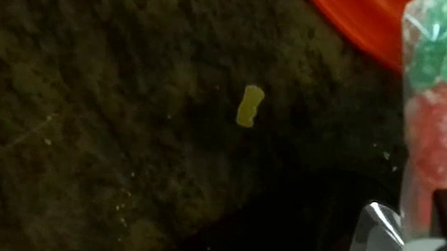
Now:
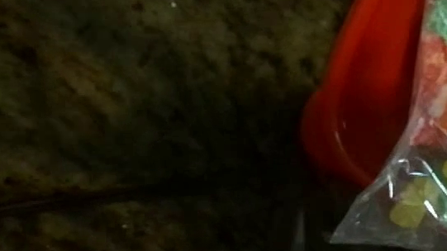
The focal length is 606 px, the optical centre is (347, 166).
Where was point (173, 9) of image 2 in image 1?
out of view
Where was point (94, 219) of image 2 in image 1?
out of view
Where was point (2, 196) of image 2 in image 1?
out of view
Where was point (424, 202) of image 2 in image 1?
moved
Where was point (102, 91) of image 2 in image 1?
out of view
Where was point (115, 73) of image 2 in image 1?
out of view
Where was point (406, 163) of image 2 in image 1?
moved
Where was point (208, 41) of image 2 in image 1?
out of view
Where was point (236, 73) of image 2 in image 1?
out of view
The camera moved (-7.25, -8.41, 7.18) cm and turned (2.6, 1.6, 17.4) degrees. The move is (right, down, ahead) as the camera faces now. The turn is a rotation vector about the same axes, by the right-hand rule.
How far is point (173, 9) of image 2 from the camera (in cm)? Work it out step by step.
In image 1: out of view, so can't triangulate
Depth by eye ≈ 25.9 cm
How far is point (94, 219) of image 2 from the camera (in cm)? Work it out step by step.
In image 1: out of view, so can't triangulate
Depth by eye ≈ 30.9 cm
